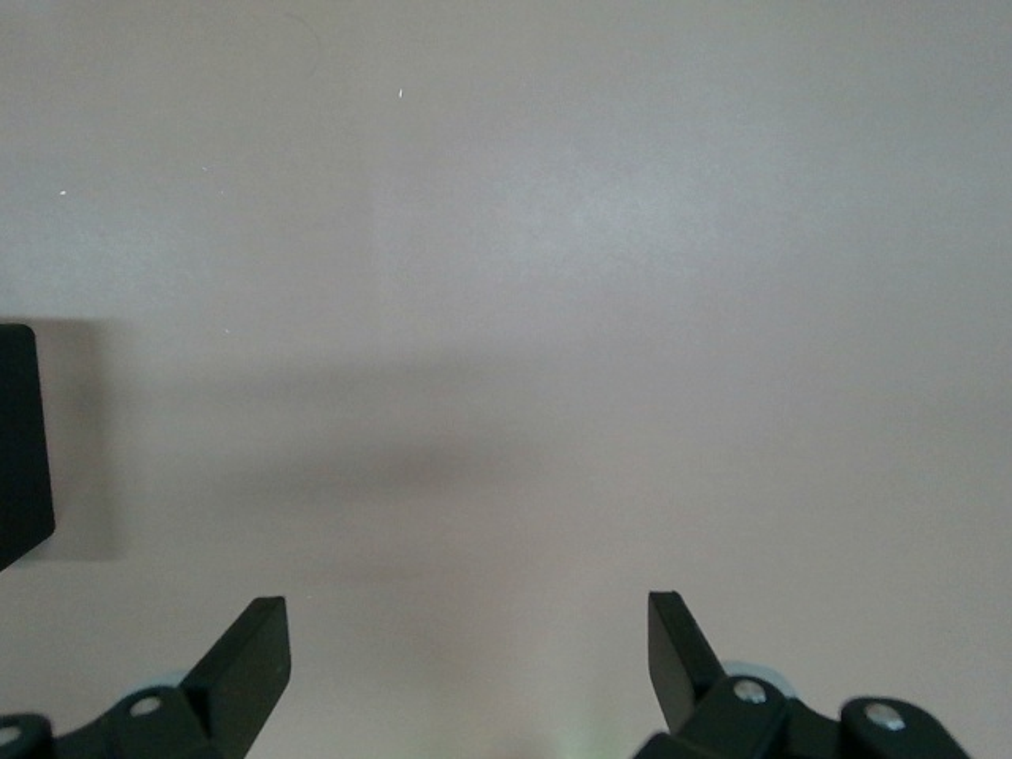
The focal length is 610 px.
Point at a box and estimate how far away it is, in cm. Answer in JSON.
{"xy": [18, 445], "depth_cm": 57.3}
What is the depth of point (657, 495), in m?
0.63
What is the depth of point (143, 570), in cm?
65.3
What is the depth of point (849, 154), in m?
0.57
